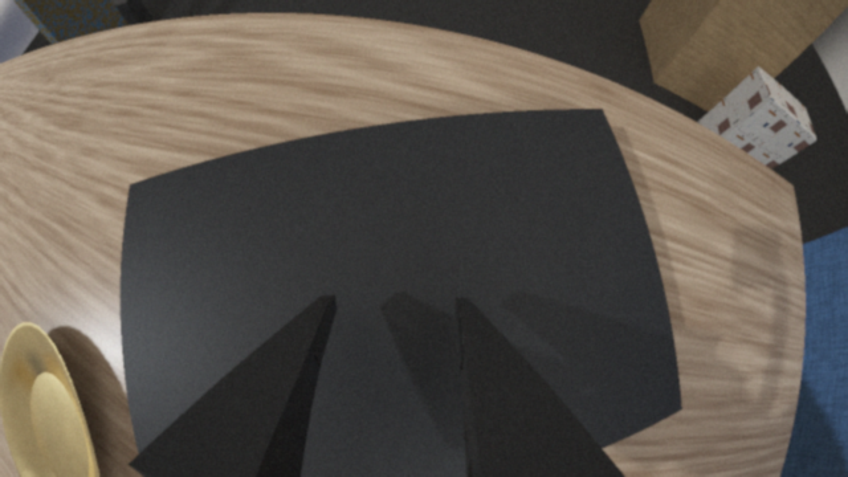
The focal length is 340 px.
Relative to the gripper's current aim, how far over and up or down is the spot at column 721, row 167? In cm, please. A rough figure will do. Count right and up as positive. [+22, +3]
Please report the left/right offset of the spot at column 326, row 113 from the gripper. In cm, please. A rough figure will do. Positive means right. -4
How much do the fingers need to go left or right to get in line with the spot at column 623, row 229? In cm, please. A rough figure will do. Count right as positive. +10
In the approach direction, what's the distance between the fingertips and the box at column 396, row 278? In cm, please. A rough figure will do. 2
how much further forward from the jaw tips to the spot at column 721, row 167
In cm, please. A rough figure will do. 10
